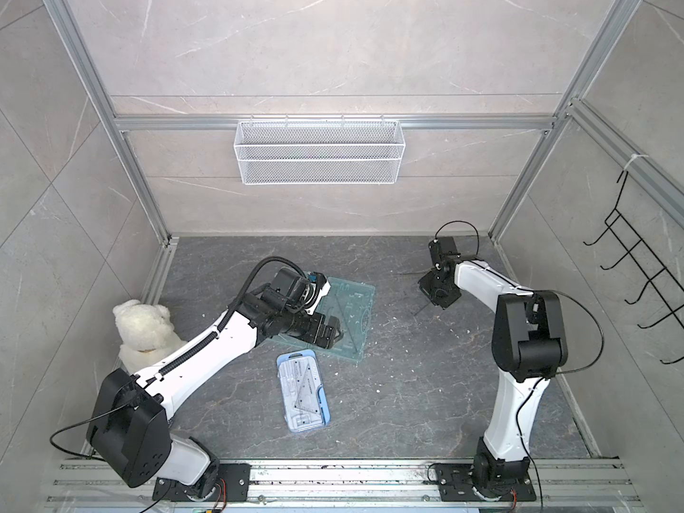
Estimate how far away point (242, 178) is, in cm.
94.6
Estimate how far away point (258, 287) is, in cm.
64.7
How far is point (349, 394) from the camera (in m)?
0.879
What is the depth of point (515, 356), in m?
0.549
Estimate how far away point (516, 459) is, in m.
0.638
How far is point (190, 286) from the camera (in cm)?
109.6
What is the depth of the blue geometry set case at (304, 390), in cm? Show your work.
Endpoints: (298, 350), (309, 431)
Real size ≈ 20.0 cm
Size in pixels = √((309 - 298)² + (431 - 350)²) = 82 px
Focal length ≈ 350 px
Depth = focal length · real size / size in pixels = 350 · 20.0 / 82 = 85.4 cm
